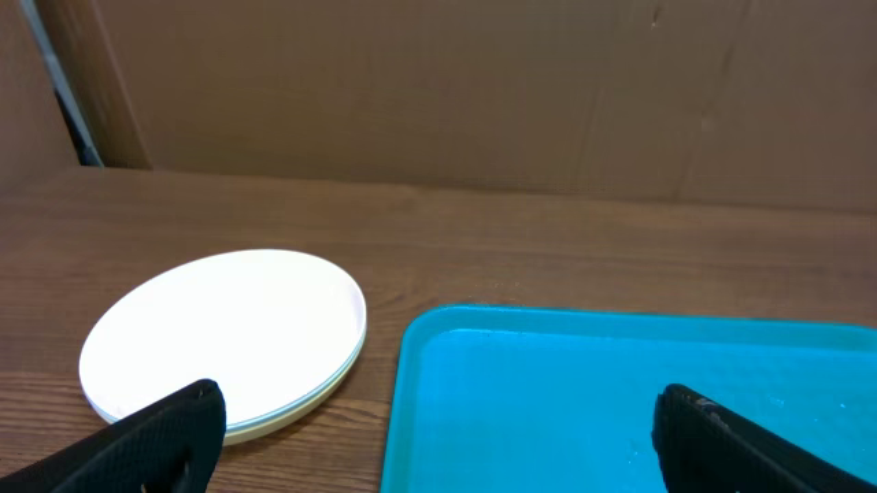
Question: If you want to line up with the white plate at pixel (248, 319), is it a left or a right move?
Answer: Going by the photo, left.

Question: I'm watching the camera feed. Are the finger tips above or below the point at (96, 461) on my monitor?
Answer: The finger tips appear above the point at (96, 461) in the picture.

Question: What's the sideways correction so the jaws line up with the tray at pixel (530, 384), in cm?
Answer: Probably 6.4 cm right.

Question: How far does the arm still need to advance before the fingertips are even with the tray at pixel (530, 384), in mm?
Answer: 170 mm more.

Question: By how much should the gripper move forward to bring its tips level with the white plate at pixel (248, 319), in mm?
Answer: I'd say 221 mm.

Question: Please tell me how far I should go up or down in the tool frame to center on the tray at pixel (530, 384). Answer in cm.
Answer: Move the gripper 15.3 cm down.

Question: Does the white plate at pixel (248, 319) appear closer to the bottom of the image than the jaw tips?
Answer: No.

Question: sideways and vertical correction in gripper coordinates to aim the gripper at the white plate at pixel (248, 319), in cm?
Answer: Shift 15.3 cm left and 13.5 cm down.

